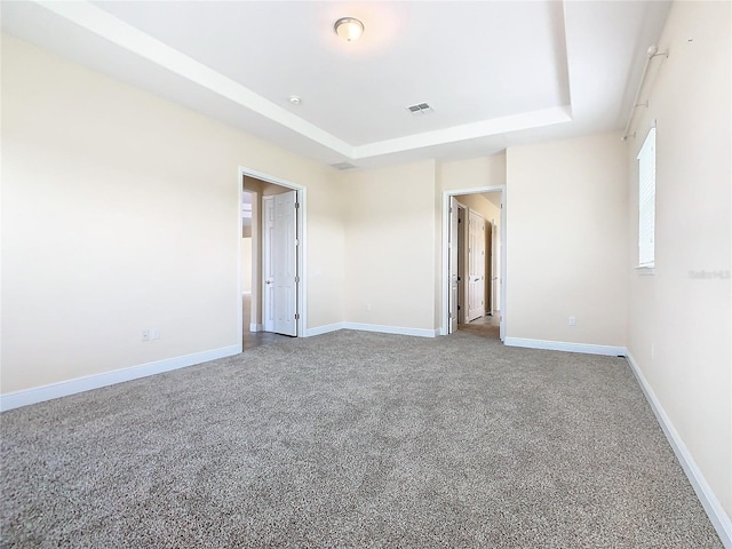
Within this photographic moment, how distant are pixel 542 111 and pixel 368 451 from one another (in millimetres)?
4221

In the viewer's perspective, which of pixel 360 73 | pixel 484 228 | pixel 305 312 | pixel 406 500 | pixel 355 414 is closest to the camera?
pixel 406 500

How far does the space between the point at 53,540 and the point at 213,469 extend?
65 centimetres

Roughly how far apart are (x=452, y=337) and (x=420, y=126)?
10.3 feet

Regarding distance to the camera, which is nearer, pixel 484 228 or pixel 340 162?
pixel 340 162

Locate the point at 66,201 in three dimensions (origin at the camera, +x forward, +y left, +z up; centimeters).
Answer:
(303, 253, 61)

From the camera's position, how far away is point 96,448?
83.7 inches

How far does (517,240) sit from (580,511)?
3910 millimetres

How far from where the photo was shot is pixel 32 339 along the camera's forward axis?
112 inches

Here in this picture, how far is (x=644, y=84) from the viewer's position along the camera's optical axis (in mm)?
3158

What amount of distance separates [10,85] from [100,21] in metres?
0.84

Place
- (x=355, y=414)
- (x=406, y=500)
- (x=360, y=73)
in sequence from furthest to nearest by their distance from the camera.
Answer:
1. (x=360, y=73)
2. (x=355, y=414)
3. (x=406, y=500)

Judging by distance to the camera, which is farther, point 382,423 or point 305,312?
point 305,312

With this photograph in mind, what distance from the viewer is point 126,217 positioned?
3430 mm

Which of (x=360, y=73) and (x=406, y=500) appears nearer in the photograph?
(x=406, y=500)

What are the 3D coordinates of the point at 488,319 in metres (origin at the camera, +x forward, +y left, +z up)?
(7.90, -2.71, -1.00)

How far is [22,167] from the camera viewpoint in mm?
2770

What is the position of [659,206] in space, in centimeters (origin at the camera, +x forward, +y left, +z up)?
(266, -218, 51)

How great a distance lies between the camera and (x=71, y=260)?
306 centimetres

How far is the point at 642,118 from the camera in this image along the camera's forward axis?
3.44 m

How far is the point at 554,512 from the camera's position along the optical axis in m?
1.56

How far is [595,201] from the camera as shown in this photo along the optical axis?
4.52m

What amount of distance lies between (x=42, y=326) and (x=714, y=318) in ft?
14.3
